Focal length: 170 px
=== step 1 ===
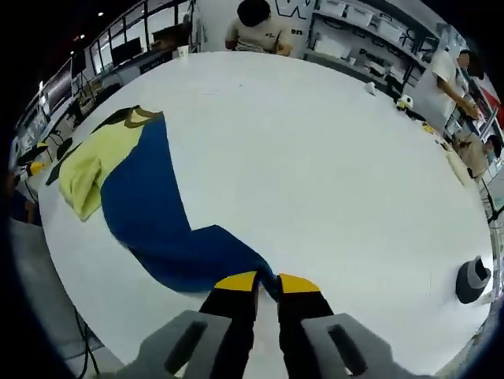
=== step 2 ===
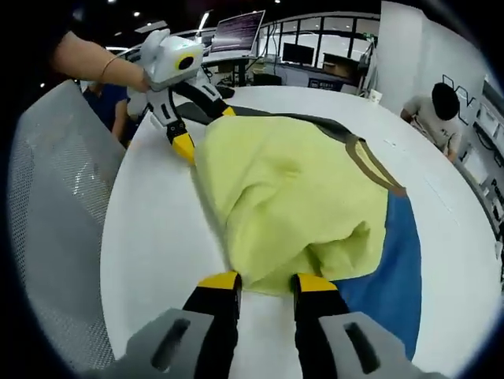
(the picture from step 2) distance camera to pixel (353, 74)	1.605 m
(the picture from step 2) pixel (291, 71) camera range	1.768 m
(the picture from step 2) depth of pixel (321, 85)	1.685 m
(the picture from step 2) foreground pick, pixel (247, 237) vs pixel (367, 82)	pixel (247, 237)
